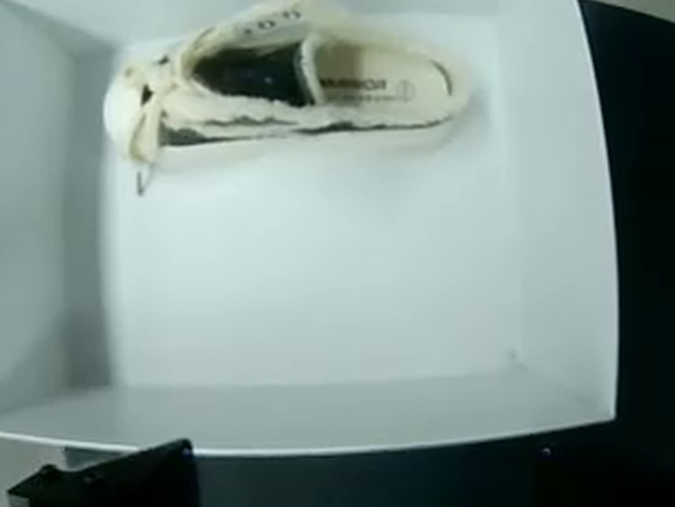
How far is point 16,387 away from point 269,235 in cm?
21.8

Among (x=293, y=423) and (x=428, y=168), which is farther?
(x=428, y=168)

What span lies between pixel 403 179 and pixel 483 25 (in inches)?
5.97

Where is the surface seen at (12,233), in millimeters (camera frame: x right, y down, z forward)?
(-223, -18, 268)

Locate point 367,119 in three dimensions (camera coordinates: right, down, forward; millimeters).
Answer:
(19, -89, 304)

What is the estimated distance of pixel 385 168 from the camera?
344 mm

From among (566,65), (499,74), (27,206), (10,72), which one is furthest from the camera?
(499,74)

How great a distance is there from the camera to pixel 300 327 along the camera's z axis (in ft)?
1.122

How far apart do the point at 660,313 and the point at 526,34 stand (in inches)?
9.97

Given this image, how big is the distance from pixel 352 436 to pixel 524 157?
8.72 inches

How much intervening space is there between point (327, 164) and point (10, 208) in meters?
0.233

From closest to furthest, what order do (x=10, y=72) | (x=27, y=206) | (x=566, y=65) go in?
1. (x=566, y=65)
2. (x=10, y=72)
3. (x=27, y=206)

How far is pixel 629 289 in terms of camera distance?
0.335m

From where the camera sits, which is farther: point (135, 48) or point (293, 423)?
point (135, 48)

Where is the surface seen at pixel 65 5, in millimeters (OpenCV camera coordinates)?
(-197, -181, 266)

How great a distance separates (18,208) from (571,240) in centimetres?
35.5

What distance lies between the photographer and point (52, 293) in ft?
1.051

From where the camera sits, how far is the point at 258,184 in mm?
348

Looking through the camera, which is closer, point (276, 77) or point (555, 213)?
point (555, 213)

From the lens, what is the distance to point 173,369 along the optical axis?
0.345m

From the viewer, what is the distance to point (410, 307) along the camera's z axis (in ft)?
1.111

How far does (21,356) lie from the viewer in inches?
10.77

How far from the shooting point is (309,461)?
340mm
